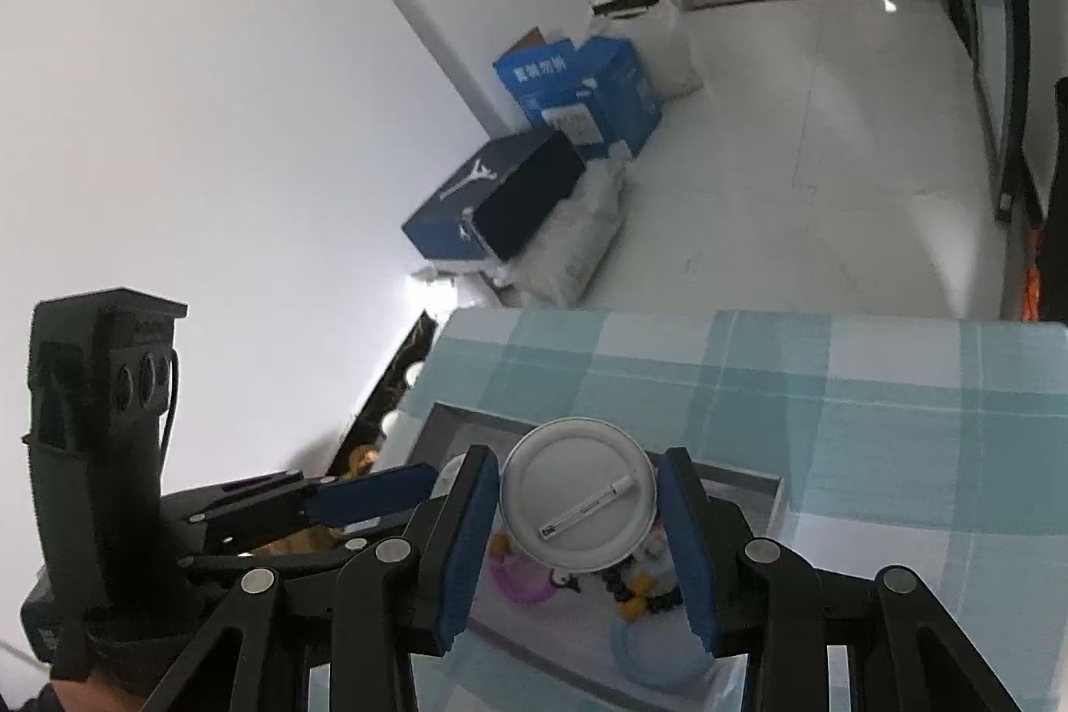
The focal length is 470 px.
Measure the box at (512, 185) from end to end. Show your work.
Actual size: about 39.1 cm
Opposite edges: (436, 262), (563, 135)
Size in pixels = sqrt((563 - 436)^2 + (262 - 135)^2) = 180 px
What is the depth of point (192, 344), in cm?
67.5
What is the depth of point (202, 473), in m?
0.70
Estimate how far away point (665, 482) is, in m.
0.11
